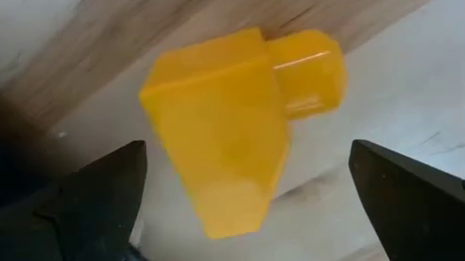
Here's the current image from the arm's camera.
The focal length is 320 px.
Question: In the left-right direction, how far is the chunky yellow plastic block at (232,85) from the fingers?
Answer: It's 8 mm left.

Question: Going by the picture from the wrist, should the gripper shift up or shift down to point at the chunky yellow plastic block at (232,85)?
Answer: Up from the camera's view.

